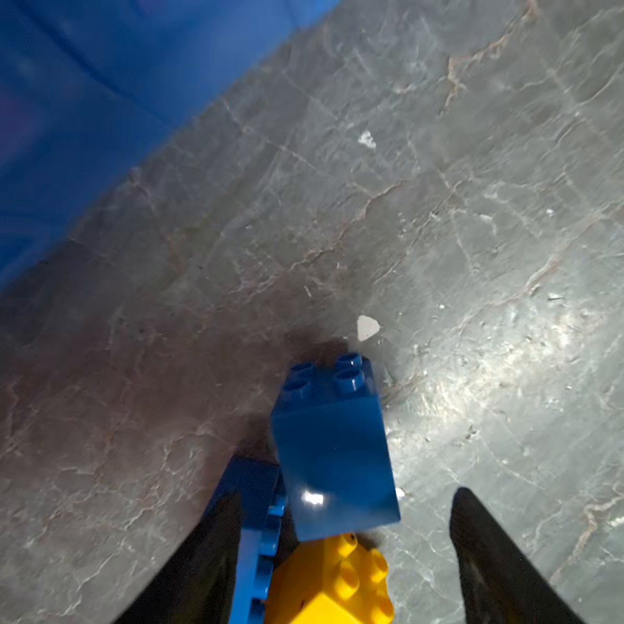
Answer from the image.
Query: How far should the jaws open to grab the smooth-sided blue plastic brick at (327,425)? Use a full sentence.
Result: The smooth-sided blue plastic brick at (327,425) has a width of 0.03 m.
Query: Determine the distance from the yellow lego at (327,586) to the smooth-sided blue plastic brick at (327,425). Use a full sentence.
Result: The yellow lego at (327,586) and the smooth-sided blue plastic brick at (327,425) sit about 0.05 m from each other.
